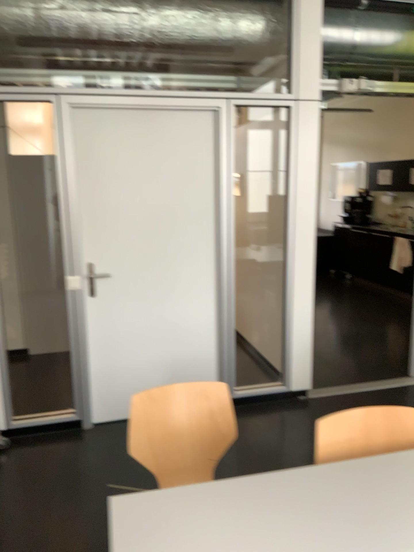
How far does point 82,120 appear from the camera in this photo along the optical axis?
9.22 feet

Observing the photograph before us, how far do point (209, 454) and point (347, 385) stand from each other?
2192mm

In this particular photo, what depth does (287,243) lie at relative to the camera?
3.65m

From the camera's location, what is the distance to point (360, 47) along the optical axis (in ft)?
11.6

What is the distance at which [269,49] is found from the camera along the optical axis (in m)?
3.34

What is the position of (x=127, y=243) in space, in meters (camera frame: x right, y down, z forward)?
(-0.52, -0.17, 3.04)

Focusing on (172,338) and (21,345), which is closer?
(172,338)

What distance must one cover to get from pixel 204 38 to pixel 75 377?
246 centimetres

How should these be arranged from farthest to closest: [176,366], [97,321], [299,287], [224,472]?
[299,287] > [176,366] > [97,321] > [224,472]

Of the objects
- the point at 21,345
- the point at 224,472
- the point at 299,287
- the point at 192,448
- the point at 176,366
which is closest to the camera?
the point at 192,448

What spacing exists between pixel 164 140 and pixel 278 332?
1.88 metres

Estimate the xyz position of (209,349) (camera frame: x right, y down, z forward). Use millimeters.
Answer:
(22, 565, 3303)

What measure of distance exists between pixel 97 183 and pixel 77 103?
0.48 meters

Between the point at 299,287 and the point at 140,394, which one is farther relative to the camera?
the point at 299,287

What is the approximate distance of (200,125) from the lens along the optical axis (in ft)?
9.85

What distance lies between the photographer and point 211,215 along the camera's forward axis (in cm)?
313

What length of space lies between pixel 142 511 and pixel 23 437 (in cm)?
202

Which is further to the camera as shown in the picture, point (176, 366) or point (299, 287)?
point (299, 287)

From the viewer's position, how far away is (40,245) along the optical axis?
4387 millimetres

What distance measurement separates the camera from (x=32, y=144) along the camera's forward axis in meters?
4.22

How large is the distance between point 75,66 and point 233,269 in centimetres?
239

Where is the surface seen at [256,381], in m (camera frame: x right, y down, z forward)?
(0.42, 0.94, 3.89)

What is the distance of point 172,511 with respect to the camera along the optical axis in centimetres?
129
